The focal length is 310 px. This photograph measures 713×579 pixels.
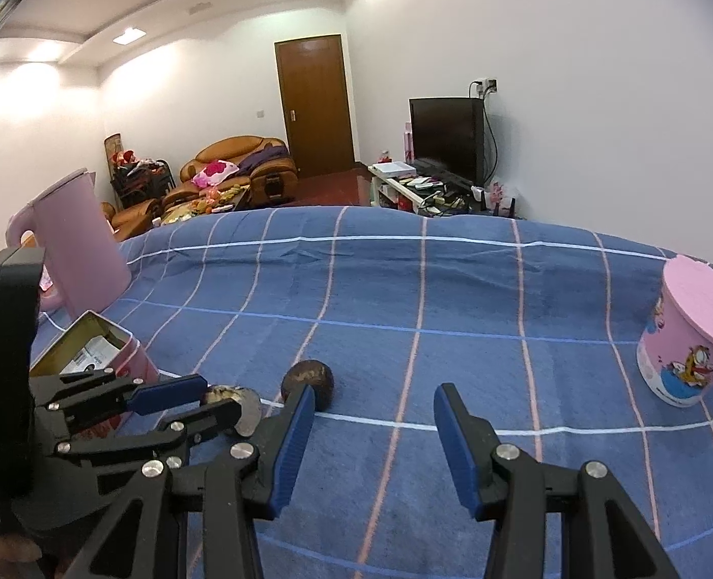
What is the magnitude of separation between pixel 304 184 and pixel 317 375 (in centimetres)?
404.4

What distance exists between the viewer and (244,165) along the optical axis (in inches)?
124.32

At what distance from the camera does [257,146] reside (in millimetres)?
3481

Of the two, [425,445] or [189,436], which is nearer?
[189,436]

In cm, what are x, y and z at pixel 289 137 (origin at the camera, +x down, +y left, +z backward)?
(-208.6, 93.3, -385.7)

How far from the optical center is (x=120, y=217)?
2.831 meters

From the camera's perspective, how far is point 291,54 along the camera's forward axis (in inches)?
127.75

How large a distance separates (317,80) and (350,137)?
0.985 metres

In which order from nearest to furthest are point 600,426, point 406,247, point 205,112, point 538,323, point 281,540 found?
point 281,540
point 600,426
point 538,323
point 406,247
point 205,112

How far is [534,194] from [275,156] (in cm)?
290.0

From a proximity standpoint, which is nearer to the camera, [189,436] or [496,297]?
[189,436]

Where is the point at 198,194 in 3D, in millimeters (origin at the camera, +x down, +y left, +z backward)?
(-1026, 1670, -2899)

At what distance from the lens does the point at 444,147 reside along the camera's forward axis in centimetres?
156.0

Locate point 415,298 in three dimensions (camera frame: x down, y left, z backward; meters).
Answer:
(0.008, -0.052, -0.274)

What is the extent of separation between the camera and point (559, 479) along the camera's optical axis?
5.9 cm

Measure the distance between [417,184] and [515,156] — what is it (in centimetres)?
62.6

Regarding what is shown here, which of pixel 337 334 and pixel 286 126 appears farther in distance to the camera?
pixel 286 126

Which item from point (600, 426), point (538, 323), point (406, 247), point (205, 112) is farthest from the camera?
point (205, 112)

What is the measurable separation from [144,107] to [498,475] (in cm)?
485.5

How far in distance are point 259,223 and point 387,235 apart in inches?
6.23

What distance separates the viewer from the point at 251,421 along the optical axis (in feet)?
0.592

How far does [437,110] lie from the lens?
1.495 metres

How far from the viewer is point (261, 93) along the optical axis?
3.418m
